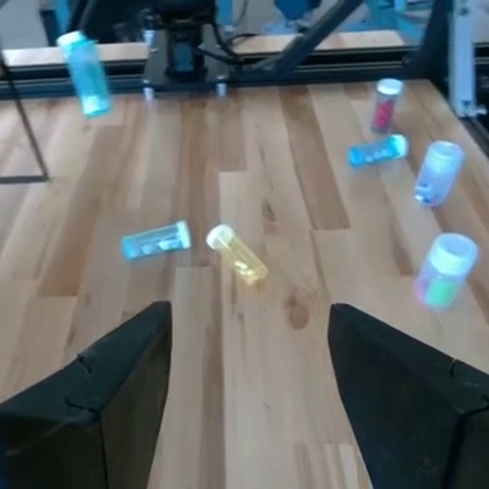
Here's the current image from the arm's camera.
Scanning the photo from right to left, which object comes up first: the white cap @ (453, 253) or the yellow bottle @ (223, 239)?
the white cap
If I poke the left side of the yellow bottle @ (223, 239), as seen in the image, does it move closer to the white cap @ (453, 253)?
yes
